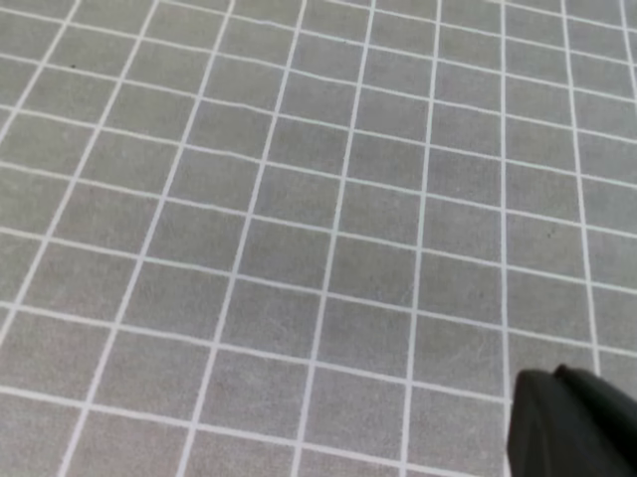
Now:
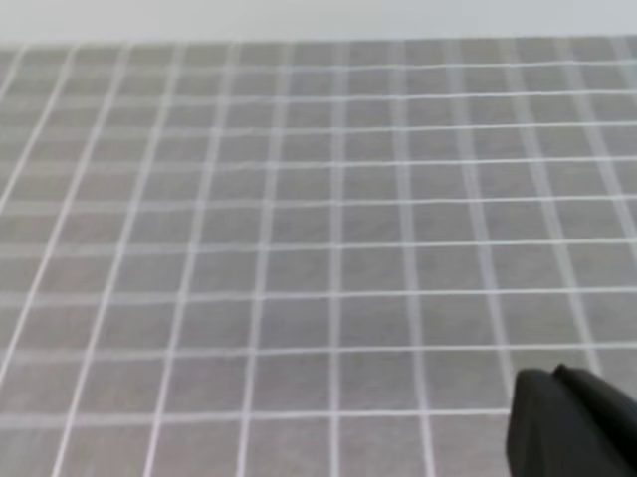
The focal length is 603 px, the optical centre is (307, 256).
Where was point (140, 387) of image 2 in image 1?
[101, 287]
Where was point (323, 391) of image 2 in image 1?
[304, 333]
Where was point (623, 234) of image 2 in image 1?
out of view
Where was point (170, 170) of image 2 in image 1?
[175, 47]
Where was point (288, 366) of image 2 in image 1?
[269, 298]
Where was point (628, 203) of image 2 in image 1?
out of view
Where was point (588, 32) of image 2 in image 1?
out of view
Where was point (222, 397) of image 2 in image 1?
[191, 318]
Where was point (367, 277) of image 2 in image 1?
[373, 220]
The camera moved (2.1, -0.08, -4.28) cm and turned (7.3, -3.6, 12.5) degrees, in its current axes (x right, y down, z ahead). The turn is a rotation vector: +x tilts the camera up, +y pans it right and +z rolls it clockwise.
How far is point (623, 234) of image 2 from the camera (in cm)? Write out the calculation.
Same point in image 1: out of view, so can't triangulate
Depth by eye ≈ 41.8 cm
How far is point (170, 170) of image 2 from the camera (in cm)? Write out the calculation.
Same point in image 1: (175, 47)
Lens distortion: small
Without the rotation = (175, 47) rotated by (-7.3, 3.6, -12.5) degrees = (186, 159)
Shift in x = 186 − 170 = 16 px
Pixels from centre = 186 − 307 = -121 px
Depth = (focal length × move right − pixels from centre × move ahead) / shift = (603 × 2.1 − (-121) × (-4.28)) / 16 = (1266.3 − 517.88) / 16 = 748.42 / 16 = 46.8 cm
